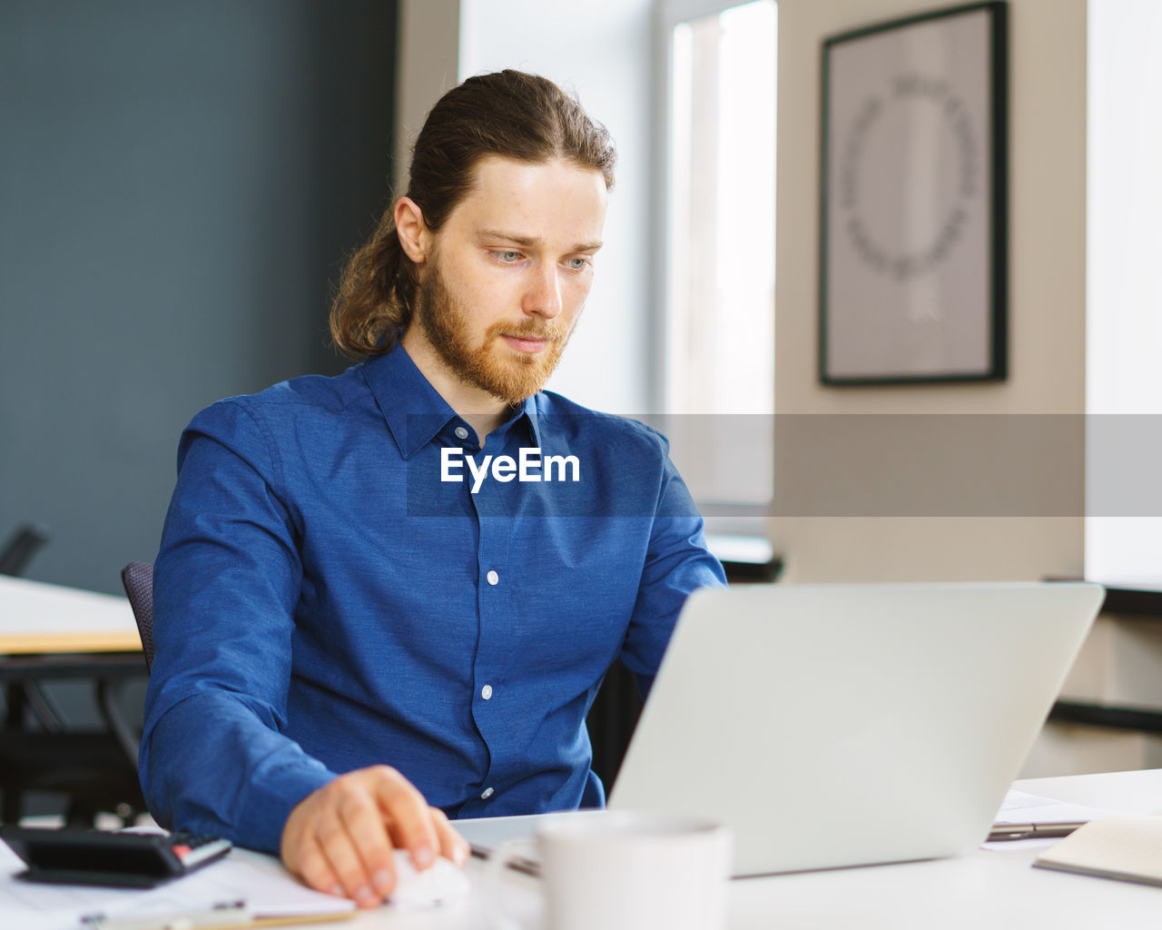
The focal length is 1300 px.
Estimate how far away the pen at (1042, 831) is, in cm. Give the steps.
Edges: (989, 832), (1075, 830)
Actual size parallel to the image plane ~ 6.7 cm
Apparent size = sqrt((1075 - 989)**2 + (832 - 830)**2) = 86 px
Distance = focal length * actual size / apparent size = 1300 * 6.7 / 86 = 101.3 cm
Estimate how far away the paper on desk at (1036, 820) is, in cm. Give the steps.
Edges: (1008, 791), (1104, 812)
Actual size parallel to the image plane ~ 8.1 cm
Apparent size = sqrt((1104 - 1008)**2 + (812 - 791)**2) = 98 px
Distance = focal length * actual size / apparent size = 1300 * 8.1 / 98 = 107.4 cm
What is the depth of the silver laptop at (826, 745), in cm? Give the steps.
Edges: (611, 805), (1101, 591)
Actual size parallel to the image plane ~ 32.4 cm
Apparent size = sqrt((1101 - 611)**2 + (805 - 591)**2) = 535 px
Distance = focal length * actual size / apparent size = 1300 * 32.4 / 535 = 78.7 cm
